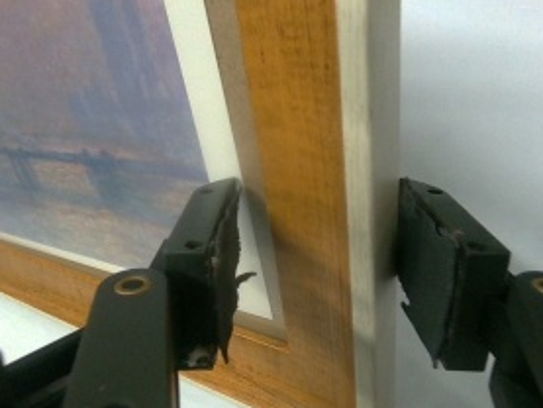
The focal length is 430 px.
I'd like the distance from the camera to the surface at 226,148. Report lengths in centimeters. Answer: about 9.6cm
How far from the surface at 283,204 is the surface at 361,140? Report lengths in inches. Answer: about 0.9in
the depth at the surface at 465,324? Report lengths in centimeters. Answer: about 7.2cm
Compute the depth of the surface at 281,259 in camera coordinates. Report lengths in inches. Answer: about 3.7in
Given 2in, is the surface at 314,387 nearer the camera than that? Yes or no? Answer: no
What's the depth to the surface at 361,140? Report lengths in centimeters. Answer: about 7.5cm
